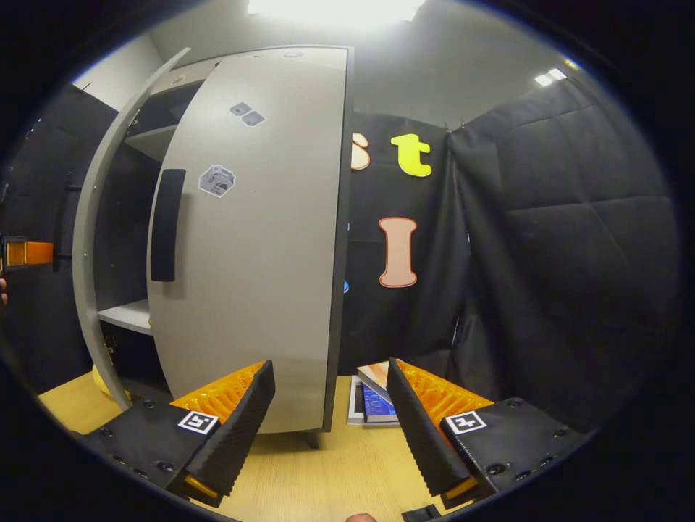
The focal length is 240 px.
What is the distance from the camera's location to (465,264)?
87.4 cm

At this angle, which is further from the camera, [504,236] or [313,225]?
[504,236]

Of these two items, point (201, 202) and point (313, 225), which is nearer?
point (201, 202)

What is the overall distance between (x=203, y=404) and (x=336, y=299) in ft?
0.752

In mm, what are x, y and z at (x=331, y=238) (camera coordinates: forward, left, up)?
(289, 19, 32)

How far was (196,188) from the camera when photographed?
21.5 cm

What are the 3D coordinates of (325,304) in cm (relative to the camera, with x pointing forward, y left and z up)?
(28.9, 2.8, -6.2)

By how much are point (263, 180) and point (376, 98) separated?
1164 mm

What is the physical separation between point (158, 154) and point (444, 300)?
1.146m

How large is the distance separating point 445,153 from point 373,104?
0.477 meters

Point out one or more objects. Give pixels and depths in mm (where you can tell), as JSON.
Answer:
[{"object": "pale wood floor", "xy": [331, 471]}, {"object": "black cloth wall", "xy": [555, 254]}, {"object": "light shelf", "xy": [124, 315]}, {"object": "dark vertical handle", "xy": [167, 225], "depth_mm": 190}, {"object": "shoe cabinet", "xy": [258, 239], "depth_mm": 251}]

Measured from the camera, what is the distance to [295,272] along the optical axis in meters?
0.271

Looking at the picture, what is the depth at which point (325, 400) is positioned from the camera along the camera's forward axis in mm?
298

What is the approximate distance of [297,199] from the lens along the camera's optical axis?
0.267 metres

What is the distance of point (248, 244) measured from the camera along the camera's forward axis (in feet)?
0.807

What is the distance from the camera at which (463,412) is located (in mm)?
75

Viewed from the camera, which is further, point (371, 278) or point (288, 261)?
point (371, 278)

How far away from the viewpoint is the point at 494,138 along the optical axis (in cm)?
66.6
